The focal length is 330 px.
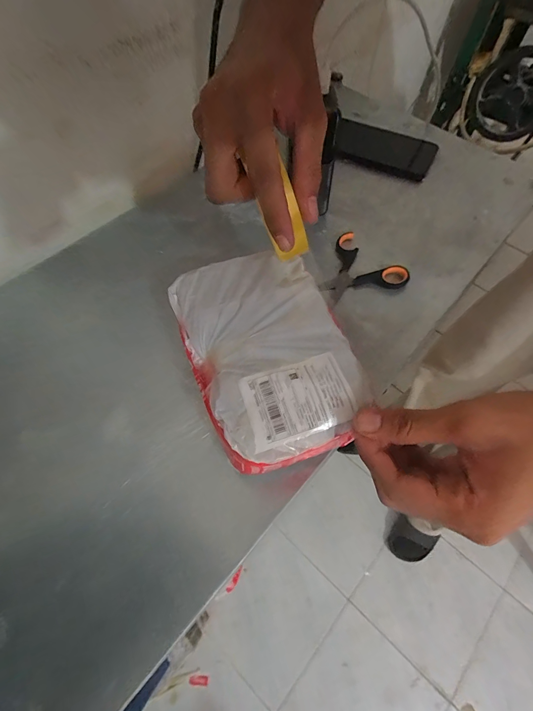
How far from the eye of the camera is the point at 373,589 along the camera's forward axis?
0.891 meters

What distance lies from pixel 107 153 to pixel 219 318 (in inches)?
13.46

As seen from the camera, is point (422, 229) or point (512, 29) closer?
point (422, 229)

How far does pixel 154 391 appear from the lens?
33.4cm

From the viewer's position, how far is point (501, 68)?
71.9cm

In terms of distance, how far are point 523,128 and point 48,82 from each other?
3.011ft

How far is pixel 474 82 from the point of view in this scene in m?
0.750

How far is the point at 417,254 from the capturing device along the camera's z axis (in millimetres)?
417

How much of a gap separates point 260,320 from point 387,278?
193 mm

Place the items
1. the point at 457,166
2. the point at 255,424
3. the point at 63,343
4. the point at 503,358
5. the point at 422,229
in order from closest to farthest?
the point at 255,424 → the point at 63,343 → the point at 422,229 → the point at 457,166 → the point at 503,358

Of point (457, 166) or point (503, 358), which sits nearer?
point (457, 166)

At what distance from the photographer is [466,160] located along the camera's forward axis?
497mm

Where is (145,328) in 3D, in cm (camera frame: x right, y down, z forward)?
(-13.5, -3.0, 37.1)

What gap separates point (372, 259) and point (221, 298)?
0.703 ft

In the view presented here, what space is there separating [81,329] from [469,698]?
1.177 metres

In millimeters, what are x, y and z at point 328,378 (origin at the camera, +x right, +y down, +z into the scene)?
(45, 17, 245)

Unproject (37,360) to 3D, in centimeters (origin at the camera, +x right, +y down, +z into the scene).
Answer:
(-23.6, 0.5, 34.3)

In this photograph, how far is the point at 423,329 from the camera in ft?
1.176

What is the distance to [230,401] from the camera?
242 mm

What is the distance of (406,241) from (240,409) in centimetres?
33.0

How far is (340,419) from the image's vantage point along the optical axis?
0.768 ft

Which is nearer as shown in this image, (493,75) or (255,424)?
(255,424)

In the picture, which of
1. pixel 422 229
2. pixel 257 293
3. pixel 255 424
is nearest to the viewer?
pixel 255 424
